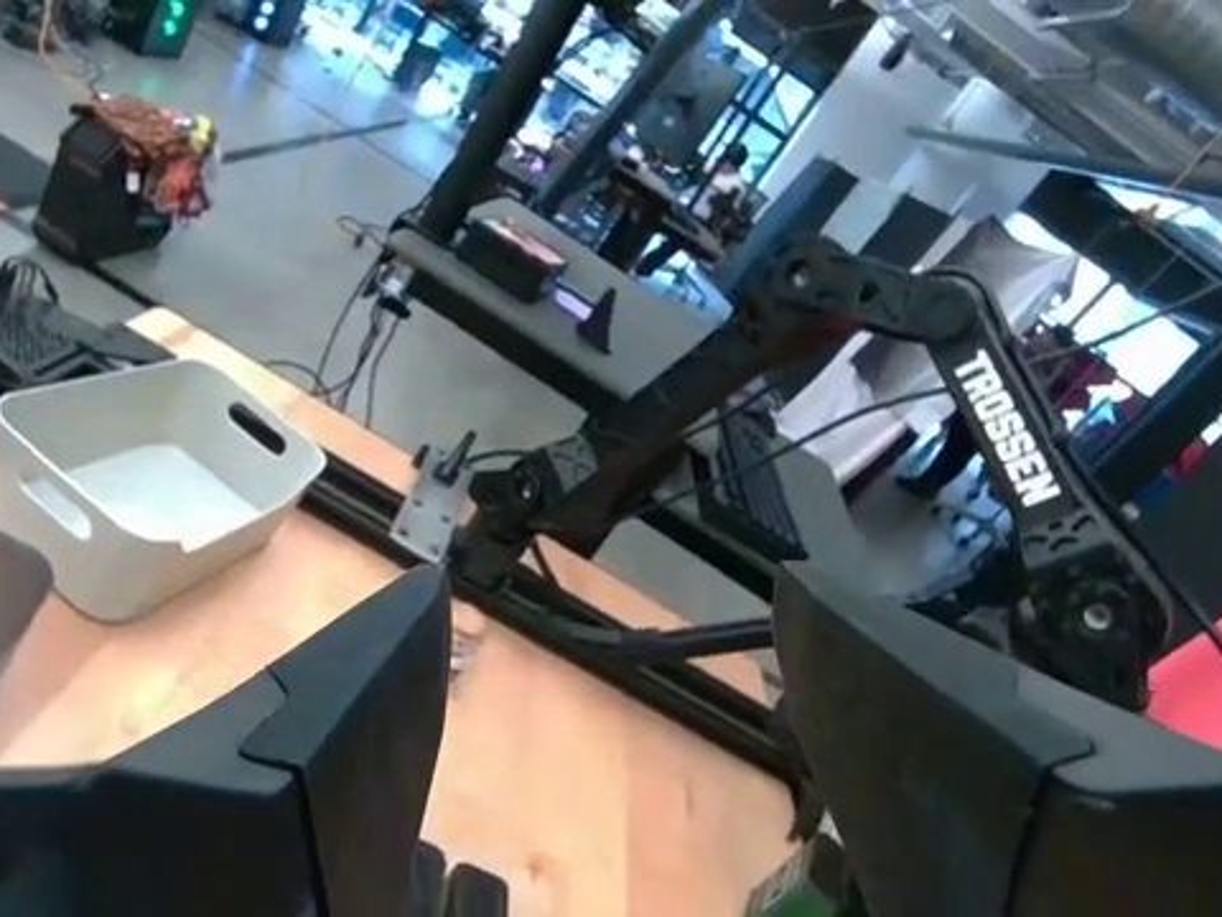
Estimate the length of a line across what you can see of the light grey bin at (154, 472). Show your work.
True size ≈ 16.7 cm
Opposite edges: (25, 392), (237, 559)
Size in pixels = √((237 − 25)² + (559 − 392)²) = 270 px
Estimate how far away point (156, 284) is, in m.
2.575
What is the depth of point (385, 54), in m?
4.951
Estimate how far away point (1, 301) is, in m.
1.150
